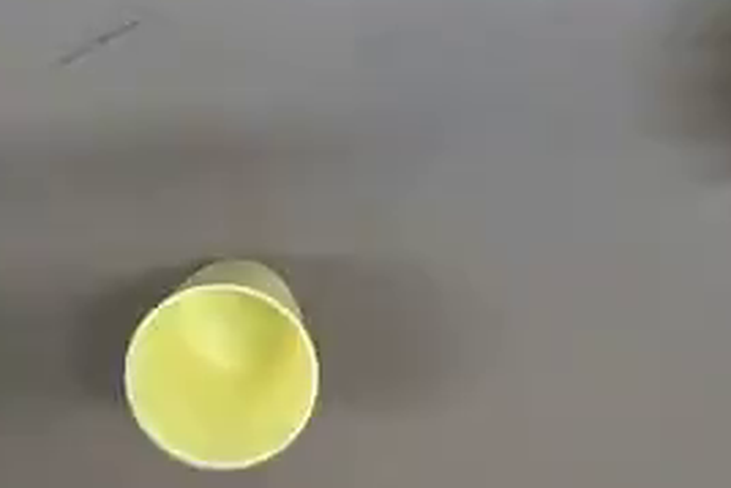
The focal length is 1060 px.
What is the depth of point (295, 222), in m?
0.49
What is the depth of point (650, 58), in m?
0.48
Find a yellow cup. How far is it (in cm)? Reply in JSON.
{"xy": [222, 358], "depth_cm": 44.1}
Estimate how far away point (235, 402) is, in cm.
43.4
